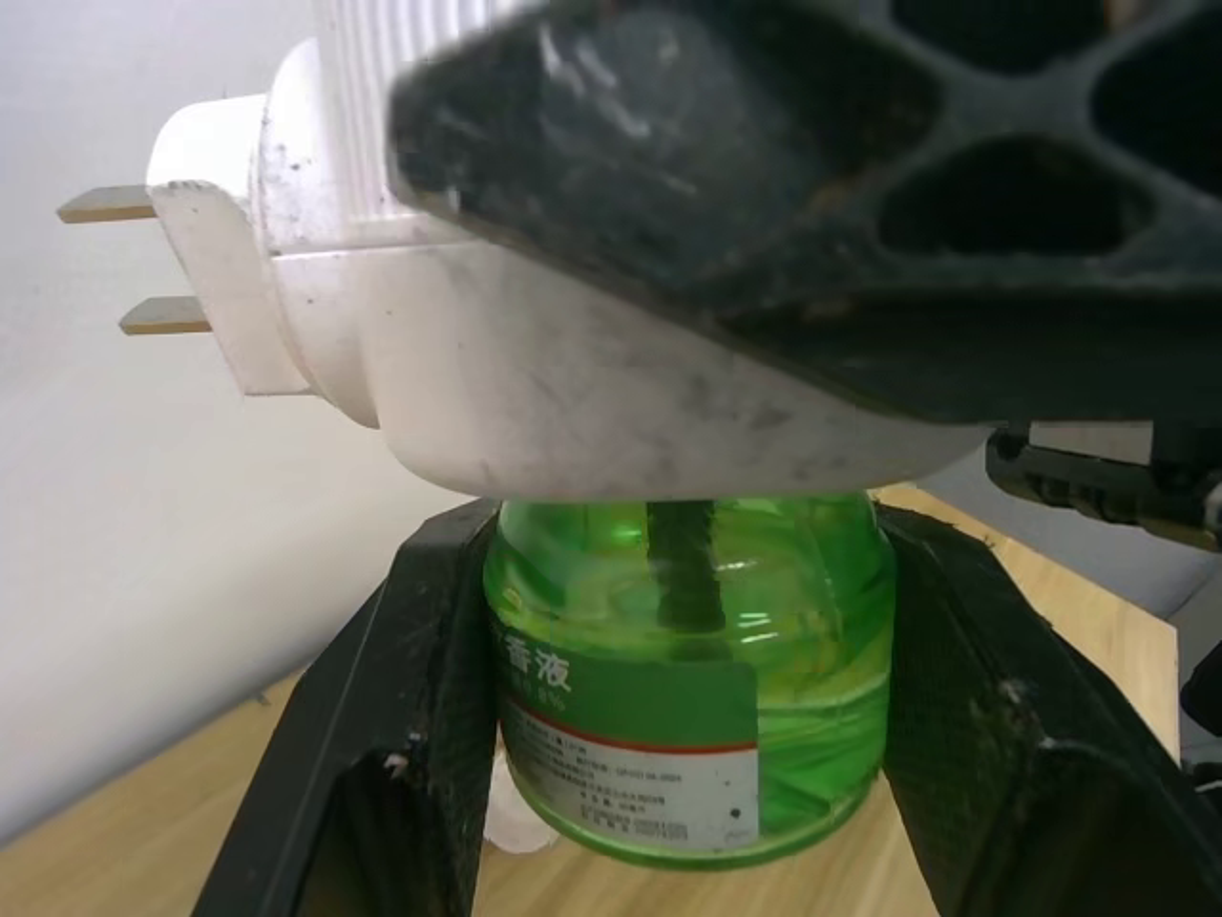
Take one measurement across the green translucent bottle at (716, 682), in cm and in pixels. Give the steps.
Real span ≈ 3.6 cm
Edges: (501, 688), (889, 679)
Span in the image = √((889 − 501)² + (688 − 679)²) = 388 px
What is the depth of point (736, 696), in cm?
6.2
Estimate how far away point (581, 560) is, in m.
0.066
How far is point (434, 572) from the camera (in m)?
0.071
